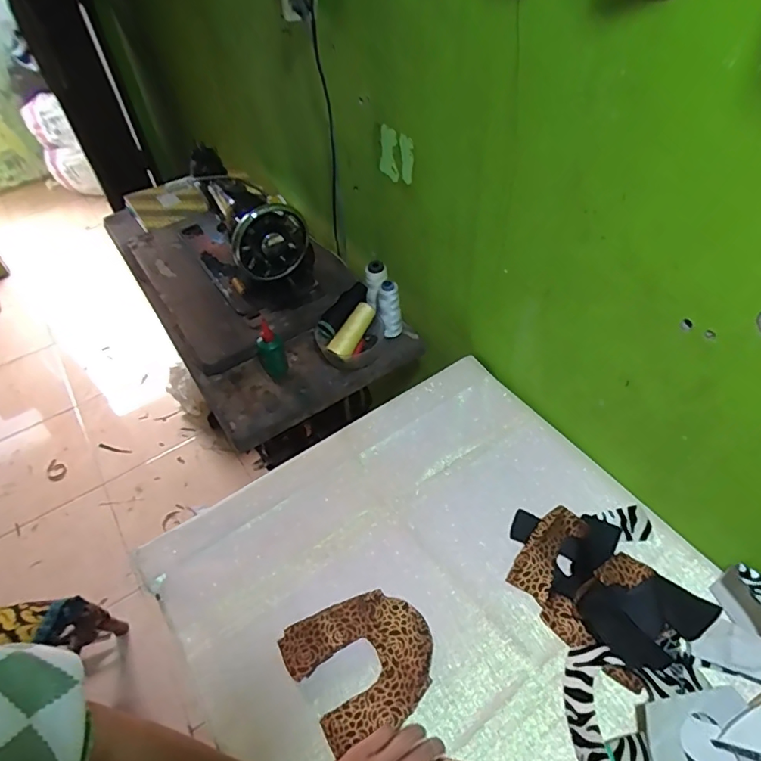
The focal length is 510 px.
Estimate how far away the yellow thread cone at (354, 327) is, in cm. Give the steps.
Endpoints: (372, 306), (335, 355)
Physical span ≈ 10.9 cm
Span in pixels = √((372 - 335)² + (355 - 306)²) = 61 px
Depth = focal length · physical span / span in pixels = 510 · 10.9 / 61 = 91.1 cm
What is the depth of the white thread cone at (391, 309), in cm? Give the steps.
Endpoints: (385, 280), (393, 338)
Physical span ≈ 10.7 cm
Span in pixels = √((393 - 385)² + (338 - 280)²) = 59 px
Depth = focal length · physical span / span in pixels = 510 · 10.7 / 59 = 92.5 cm
